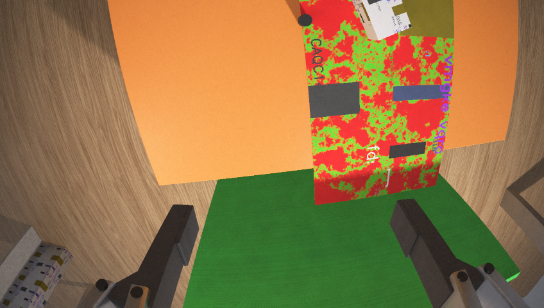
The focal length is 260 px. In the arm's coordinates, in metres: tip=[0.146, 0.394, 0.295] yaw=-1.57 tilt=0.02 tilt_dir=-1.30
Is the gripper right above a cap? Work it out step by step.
Cap: pixel (305, 19)
Where the gripper would land: (278, 86)
Error right in the image ≈ 0.035 m
Error up in the image ≈ 0.095 m
Image right, in the arm's axes = (cos(yaw), sin(yaw)) = (cos(-1.57), sin(-1.57)) = (0.001, -1.000)
Image up, in the arm's axes = (-sin(yaw), cos(yaw)) = (1.000, 0.001)
Move = error right × image right + error up × image up = 0.035 × (0.001, -1.000) + 0.095 × (1.000, 0.001) = (0.095, -0.035) m
Target = tip + move = (0.146, 0.394) + (0.095, -0.035) = (0.241, 0.359) m
Length of the move = √(0.095² + (-0.035)²) = 0.101 m
Lined up (within 0.02 m)? 0.101 ≥ 0.02, so no
